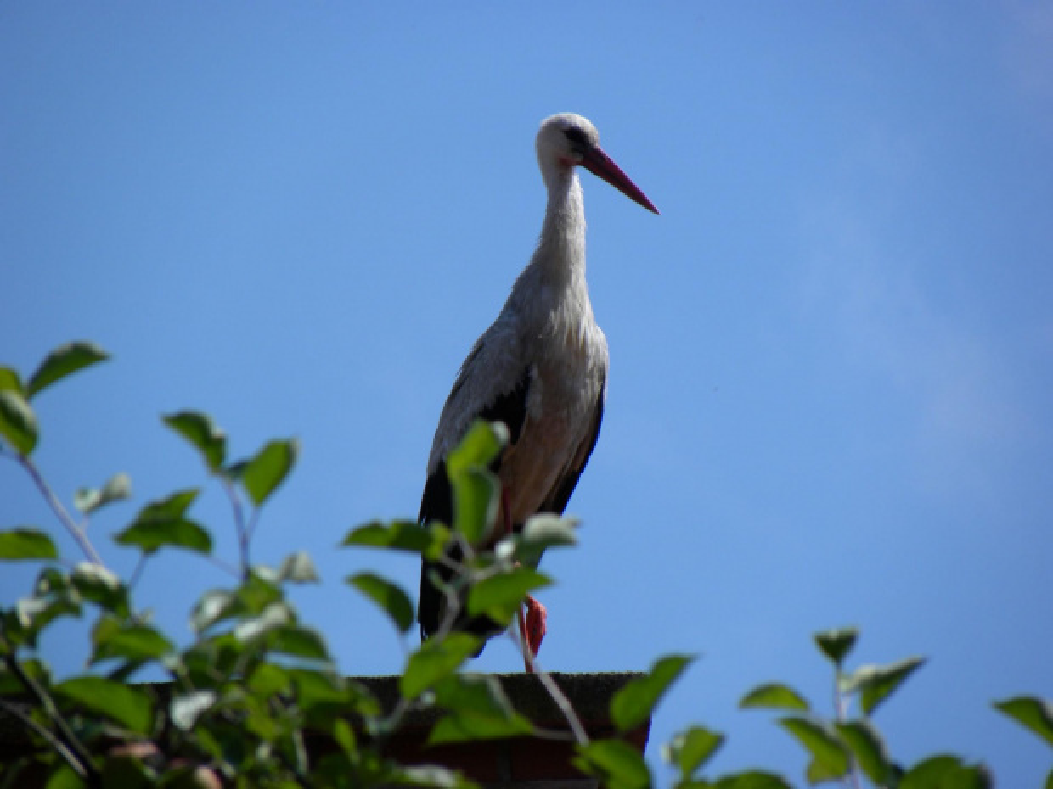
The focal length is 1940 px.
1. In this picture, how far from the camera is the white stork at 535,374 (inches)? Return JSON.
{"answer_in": 122.0}
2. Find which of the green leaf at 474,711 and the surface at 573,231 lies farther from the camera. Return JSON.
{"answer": "surface at 573,231"}
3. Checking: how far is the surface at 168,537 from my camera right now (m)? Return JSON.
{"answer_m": 1.486}
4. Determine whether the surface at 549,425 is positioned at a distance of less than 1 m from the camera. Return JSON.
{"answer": false}
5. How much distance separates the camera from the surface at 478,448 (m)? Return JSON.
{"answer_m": 1.484}
